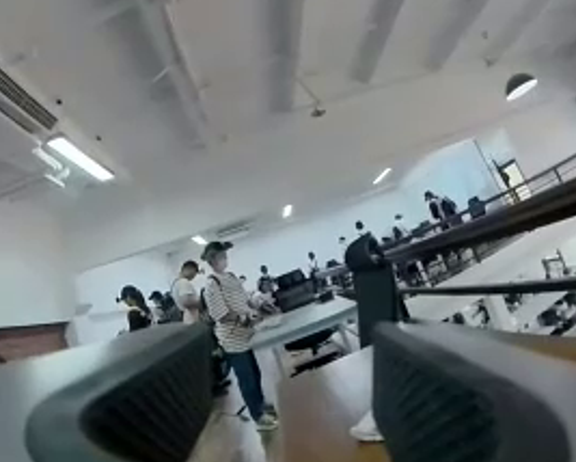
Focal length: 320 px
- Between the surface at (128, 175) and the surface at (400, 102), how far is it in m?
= 4.54
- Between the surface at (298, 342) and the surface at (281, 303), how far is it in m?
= 0.55
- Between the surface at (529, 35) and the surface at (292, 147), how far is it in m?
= 4.77
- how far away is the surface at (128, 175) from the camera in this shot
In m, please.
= 4.59
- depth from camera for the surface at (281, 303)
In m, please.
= 3.76
